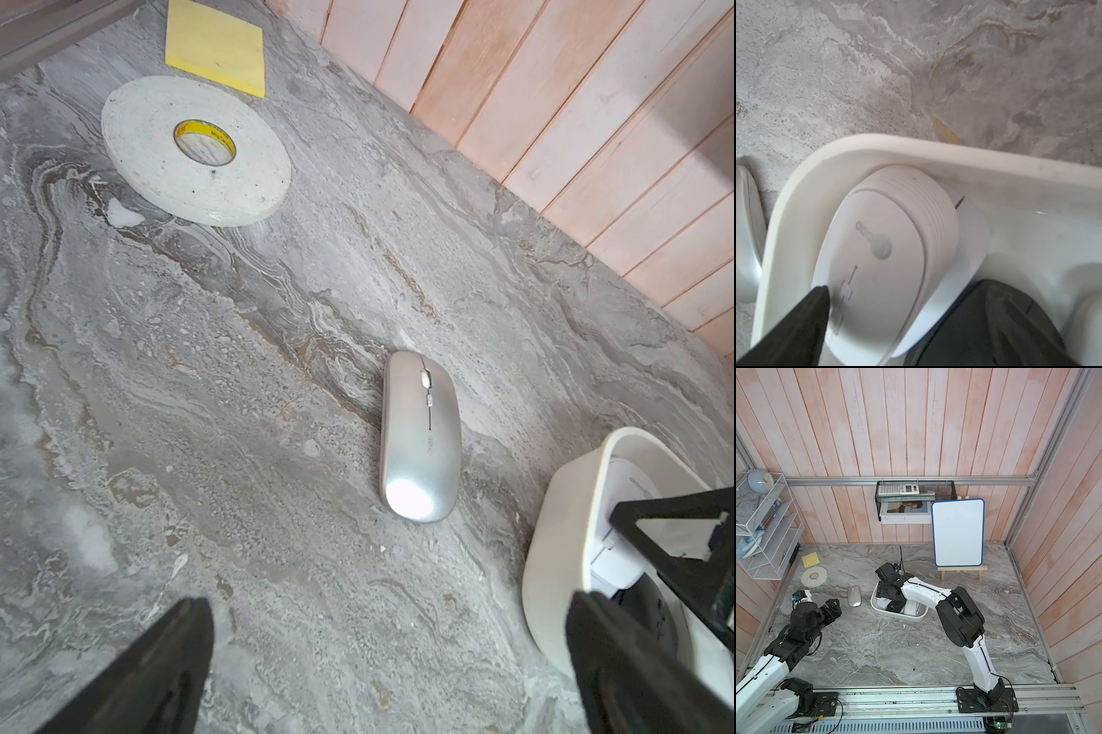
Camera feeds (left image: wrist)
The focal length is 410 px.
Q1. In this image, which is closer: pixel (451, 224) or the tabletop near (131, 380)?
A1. Pretty sure it's the tabletop near (131, 380).

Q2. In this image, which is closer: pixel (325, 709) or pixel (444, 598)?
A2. Pretty sure it's pixel (325, 709).

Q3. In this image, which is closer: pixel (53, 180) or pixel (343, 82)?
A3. Pretty sure it's pixel (53, 180).

